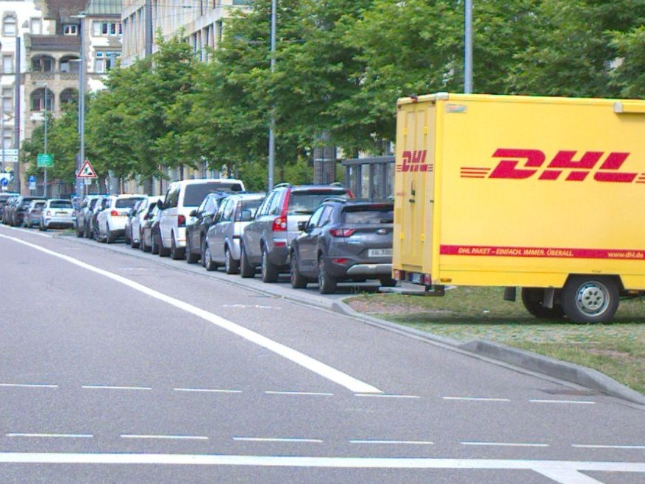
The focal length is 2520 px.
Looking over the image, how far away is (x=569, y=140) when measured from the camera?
1221 inches

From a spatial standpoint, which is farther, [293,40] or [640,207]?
[293,40]

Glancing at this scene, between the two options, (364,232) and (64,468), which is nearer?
(64,468)

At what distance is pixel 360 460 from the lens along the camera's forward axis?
1290cm

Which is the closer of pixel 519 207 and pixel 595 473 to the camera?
pixel 595 473

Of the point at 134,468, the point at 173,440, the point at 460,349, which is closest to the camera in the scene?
the point at 134,468

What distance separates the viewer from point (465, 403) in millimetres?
16595

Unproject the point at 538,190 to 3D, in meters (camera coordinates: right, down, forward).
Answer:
(2.63, -0.63, 30.97)

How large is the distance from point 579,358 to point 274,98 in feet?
173

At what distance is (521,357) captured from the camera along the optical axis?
70.2ft

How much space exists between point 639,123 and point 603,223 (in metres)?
1.30

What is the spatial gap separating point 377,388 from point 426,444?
3869 mm

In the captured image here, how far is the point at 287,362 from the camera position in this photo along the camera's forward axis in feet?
64.9

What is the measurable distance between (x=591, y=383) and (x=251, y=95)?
55.4 m

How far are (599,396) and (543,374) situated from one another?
7.11 ft

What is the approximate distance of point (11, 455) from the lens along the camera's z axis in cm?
1269

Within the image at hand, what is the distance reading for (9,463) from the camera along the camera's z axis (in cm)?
1235

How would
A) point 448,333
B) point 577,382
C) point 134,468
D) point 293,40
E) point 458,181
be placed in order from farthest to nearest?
1. point 293,40
2. point 458,181
3. point 448,333
4. point 577,382
5. point 134,468

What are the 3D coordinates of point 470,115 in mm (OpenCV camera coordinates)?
(1795, -1522, 30769)

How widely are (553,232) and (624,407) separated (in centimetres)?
1419

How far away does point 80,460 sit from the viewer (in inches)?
494

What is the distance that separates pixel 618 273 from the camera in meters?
31.3

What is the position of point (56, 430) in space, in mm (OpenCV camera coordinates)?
(-1470, 1040, 13905)
